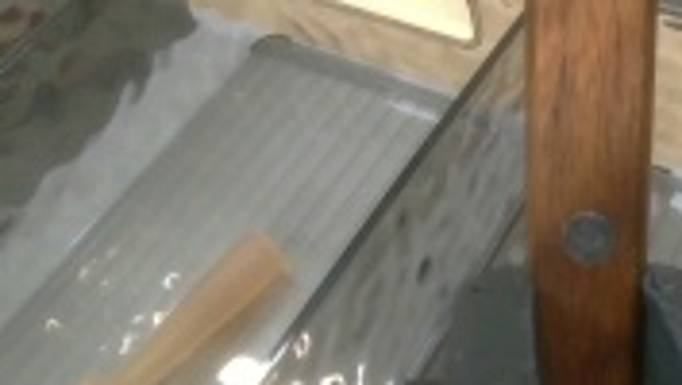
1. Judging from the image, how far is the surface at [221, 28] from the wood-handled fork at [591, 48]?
315mm.
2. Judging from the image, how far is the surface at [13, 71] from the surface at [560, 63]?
262mm.
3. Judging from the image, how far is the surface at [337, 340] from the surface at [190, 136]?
168mm.
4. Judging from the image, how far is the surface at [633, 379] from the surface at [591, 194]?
21mm.
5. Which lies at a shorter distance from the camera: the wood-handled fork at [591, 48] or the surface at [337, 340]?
The wood-handled fork at [591, 48].
